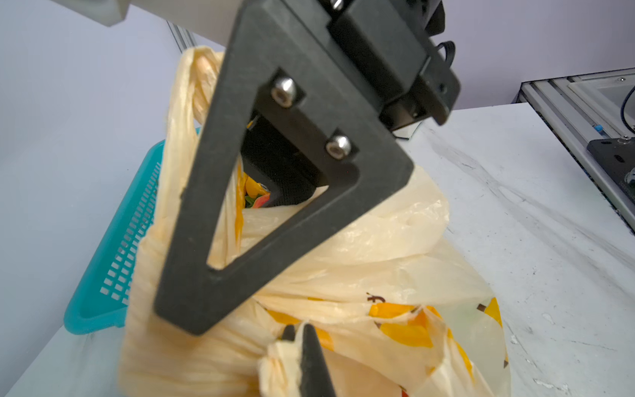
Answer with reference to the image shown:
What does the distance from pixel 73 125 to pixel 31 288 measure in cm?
23.4

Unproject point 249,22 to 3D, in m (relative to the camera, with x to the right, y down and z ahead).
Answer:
(-0.017, -0.039, 0.060)

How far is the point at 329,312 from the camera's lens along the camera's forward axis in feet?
0.342

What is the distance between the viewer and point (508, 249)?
315mm

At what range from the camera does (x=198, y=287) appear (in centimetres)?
6.7

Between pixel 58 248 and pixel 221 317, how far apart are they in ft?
1.555

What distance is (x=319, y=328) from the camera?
10.1 centimetres

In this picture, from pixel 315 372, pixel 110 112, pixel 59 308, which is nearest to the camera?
pixel 315 372

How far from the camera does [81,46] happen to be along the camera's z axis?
394mm

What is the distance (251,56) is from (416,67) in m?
0.047

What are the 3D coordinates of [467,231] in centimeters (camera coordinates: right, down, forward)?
(19.0, 3.9, 34.1)

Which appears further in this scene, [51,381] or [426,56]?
[51,381]

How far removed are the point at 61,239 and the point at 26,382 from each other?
174 millimetres

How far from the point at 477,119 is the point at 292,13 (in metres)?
0.550

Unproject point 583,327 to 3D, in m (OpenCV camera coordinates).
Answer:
(0.239, 0.109, 0.250)

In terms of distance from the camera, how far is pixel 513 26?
19.51 inches

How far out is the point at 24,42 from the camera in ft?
1.068

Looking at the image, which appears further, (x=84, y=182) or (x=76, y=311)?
(x=84, y=182)

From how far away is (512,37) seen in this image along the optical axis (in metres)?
0.508

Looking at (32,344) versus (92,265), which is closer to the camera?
(92,265)

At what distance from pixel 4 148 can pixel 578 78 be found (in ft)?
3.144

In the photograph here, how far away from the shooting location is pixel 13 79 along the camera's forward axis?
0.317 meters

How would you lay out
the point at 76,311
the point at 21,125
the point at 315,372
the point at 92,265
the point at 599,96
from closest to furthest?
1. the point at 315,372
2. the point at 76,311
3. the point at 92,265
4. the point at 21,125
5. the point at 599,96
